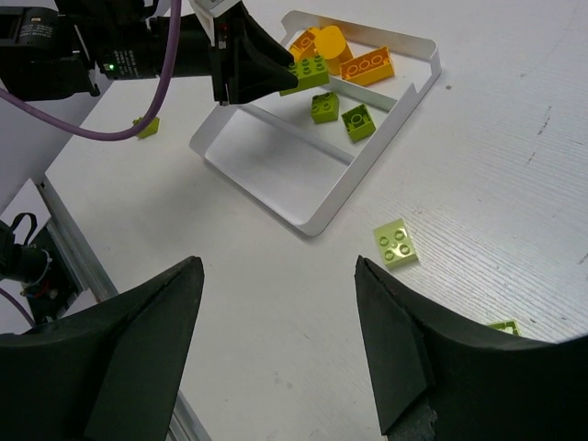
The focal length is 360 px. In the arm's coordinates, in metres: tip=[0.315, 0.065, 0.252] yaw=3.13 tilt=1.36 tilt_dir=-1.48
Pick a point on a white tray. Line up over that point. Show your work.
White tray: pixel (300, 165)
Going straight down, the gripper lands at: (397, 341)
Gap right in the image: about -0.097 m
Gap up in the image: about 0.226 m
Image right, in the arm's axes = (cos(yaw), sin(yaw)) = (cos(3.13), sin(3.13)) = (-1.000, 0.012)
Image up, in the arm's axes = (-sin(yaw), cos(yaw)) = (-0.012, -1.000)
Move = gap right * image right + gap up * image up = -0.097 * (-1.000, 0.012) + 0.226 * (-0.012, -1.000) = (0.094, -0.227) m
Goal = tip + move = (0.315, 0.065) + (0.094, -0.227) = (0.409, -0.162) m
Length of the move = sqrt(0.094^2 + (-0.227)^2) = 0.246 m
Lined up before moving (within 0.02 m)? 0.246 >= 0.02, so no
